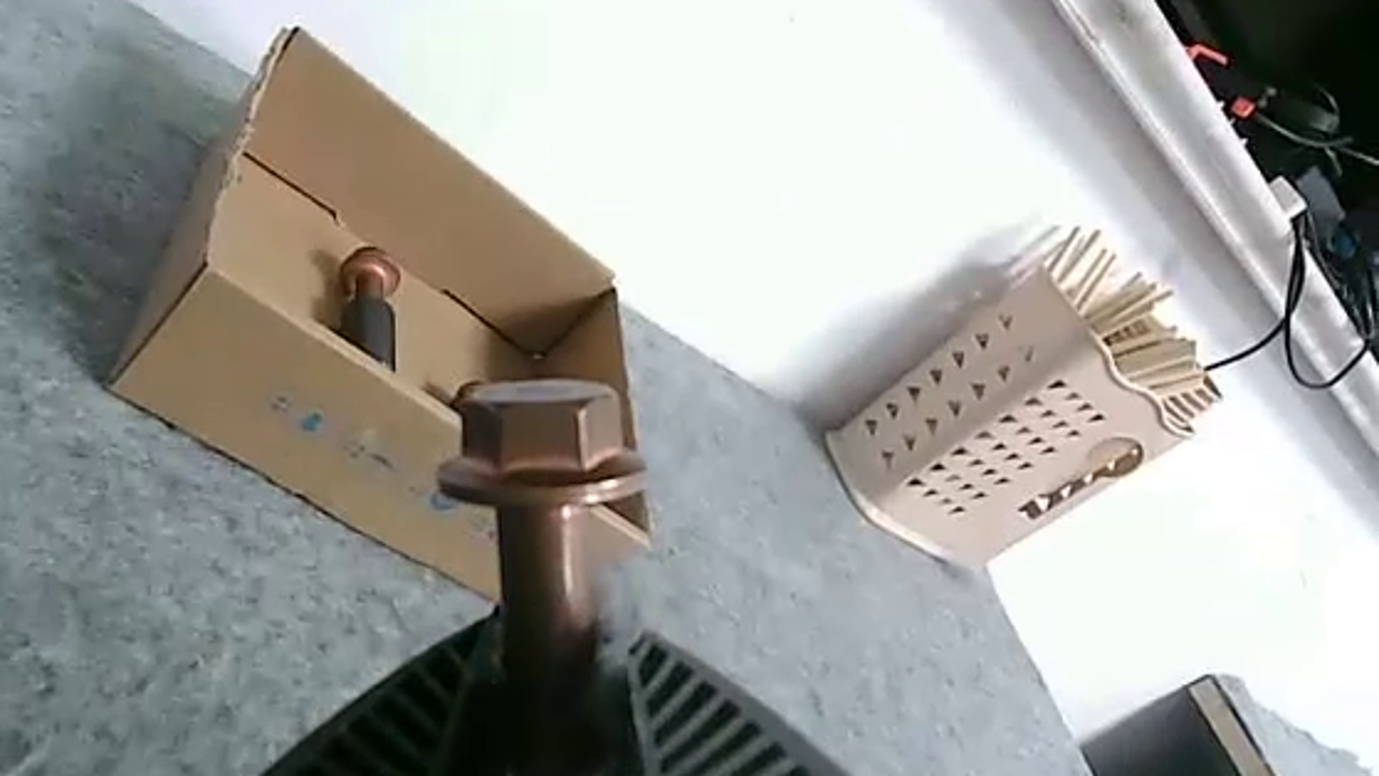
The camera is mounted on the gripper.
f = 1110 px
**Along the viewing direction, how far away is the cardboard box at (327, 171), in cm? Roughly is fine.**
40

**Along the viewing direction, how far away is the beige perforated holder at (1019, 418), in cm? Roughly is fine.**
60

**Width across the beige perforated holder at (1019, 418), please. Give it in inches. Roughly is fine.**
6

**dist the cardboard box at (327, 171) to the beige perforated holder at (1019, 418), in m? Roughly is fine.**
0.39

